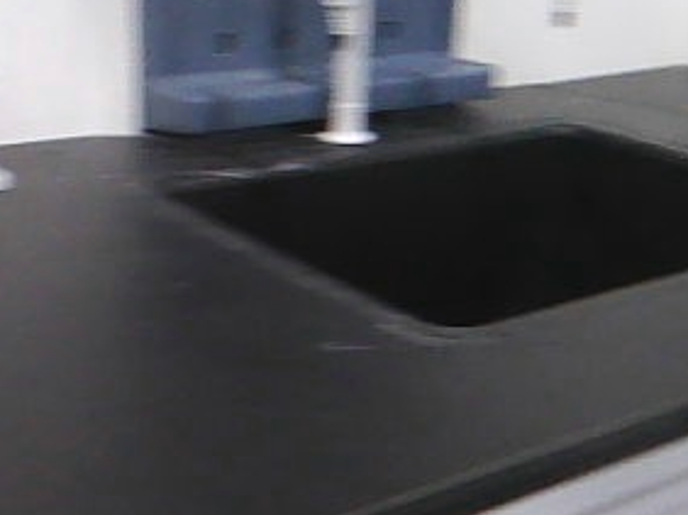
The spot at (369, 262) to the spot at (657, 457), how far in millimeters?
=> 541 millimetres
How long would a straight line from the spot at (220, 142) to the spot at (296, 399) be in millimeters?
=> 554 millimetres
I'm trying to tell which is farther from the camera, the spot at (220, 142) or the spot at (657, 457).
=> the spot at (220, 142)
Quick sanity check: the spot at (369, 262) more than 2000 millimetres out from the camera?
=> no
